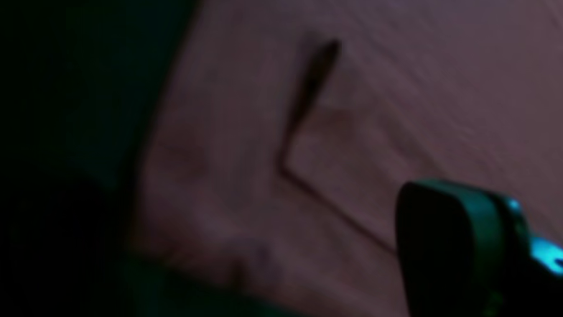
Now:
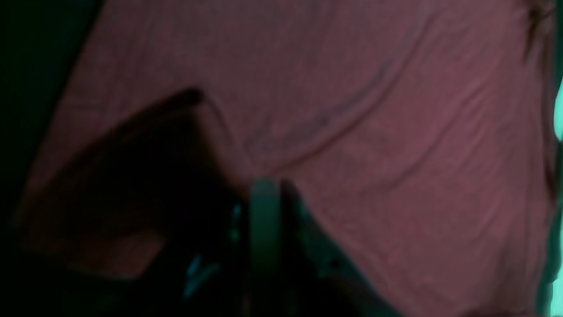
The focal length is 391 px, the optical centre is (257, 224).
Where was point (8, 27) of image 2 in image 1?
out of view
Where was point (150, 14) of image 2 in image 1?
out of view
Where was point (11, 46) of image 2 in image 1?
out of view
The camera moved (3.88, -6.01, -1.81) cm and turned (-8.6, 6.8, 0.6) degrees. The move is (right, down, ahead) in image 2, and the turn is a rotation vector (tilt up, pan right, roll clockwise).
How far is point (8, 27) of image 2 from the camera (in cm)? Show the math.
Match in image 1: out of view, so can't triangulate
Depth by eye ≈ 13.2 cm
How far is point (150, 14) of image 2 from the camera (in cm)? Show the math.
Match in image 1: out of view, so can't triangulate
Depth by eye ≈ 16.3 cm
